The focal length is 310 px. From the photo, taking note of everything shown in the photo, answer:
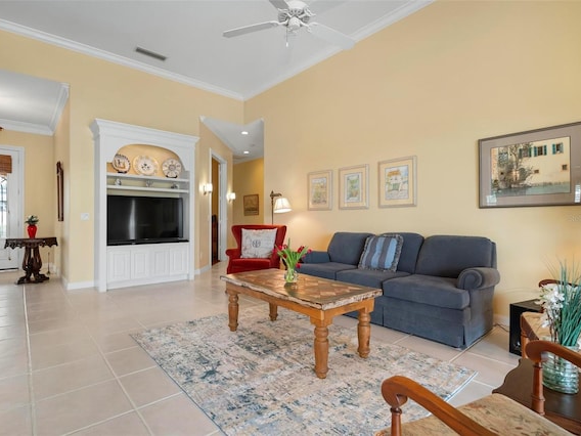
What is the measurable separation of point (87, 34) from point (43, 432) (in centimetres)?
505

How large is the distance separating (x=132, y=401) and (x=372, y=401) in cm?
145

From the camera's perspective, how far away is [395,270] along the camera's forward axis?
366 cm

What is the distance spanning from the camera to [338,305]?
86.9 inches

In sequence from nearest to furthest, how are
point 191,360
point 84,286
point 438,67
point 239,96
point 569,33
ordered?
point 191,360
point 569,33
point 438,67
point 84,286
point 239,96

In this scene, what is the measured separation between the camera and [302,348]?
262 centimetres

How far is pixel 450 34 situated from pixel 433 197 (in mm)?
1878

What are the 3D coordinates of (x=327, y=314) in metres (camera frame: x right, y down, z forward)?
(0.26, 0.68, 2.16)

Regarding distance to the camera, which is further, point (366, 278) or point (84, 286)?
point (84, 286)

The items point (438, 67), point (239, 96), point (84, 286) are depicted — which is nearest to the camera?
point (438, 67)

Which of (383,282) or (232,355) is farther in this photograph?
(383,282)

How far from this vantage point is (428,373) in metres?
2.24

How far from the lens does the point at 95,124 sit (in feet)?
15.2

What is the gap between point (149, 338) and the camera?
2800 mm

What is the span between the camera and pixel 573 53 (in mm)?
2872

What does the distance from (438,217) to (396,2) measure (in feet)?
8.93

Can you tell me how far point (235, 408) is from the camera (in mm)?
1772

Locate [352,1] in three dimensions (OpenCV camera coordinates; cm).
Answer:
(76, -269, 386)

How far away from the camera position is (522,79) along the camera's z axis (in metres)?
3.15

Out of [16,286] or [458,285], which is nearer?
[458,285]

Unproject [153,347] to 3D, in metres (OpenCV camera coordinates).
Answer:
(-1.18, 1.12, 2.60)

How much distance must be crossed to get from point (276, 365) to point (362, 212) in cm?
279

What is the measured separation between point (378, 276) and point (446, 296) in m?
0.72
